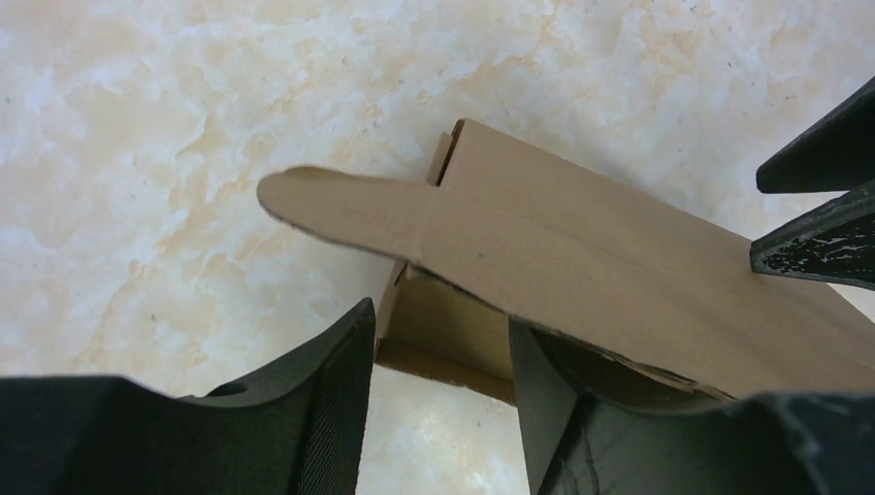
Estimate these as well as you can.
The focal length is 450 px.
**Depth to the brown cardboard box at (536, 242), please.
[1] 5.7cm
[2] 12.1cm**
[2]

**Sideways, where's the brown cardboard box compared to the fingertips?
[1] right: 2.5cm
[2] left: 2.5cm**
[1]

